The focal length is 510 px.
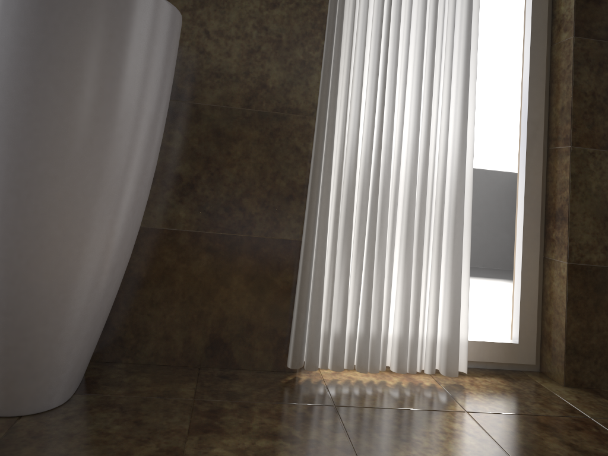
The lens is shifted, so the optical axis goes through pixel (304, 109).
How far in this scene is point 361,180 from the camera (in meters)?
1.46

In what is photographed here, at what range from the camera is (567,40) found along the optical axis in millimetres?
1686

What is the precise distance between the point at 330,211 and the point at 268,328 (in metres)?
0.36

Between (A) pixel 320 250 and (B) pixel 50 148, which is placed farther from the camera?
(A) pixel 320 250

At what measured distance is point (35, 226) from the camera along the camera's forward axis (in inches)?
39.0

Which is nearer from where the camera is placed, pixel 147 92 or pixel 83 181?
pixel 83 181

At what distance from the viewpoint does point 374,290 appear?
4.68ft

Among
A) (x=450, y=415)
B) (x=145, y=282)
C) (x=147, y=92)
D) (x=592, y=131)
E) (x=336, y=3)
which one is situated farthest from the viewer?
(x=592, y=131)

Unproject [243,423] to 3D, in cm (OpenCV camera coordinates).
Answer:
(-13, 67, 110)

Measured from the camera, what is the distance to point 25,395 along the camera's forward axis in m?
1.03

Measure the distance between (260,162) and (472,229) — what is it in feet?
10.6

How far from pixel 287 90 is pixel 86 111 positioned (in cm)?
62

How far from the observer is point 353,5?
60.5 inches

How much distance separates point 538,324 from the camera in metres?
1.65

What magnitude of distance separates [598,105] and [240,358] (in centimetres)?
134

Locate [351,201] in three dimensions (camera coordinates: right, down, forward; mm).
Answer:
(134, 257, 1440)

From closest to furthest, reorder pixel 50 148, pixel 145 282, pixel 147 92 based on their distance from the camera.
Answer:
1. pixel 50 148
2. pixel 147 92
3. pixel 145 282

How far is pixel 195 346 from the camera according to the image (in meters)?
1.39

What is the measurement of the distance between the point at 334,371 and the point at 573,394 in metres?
0.68

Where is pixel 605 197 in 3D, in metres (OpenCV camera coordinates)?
(0.94, 0.27, 1.61)

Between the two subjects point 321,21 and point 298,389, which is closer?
point 298,389

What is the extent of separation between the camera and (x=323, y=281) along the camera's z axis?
140 cm

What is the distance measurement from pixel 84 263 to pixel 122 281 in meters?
0.37
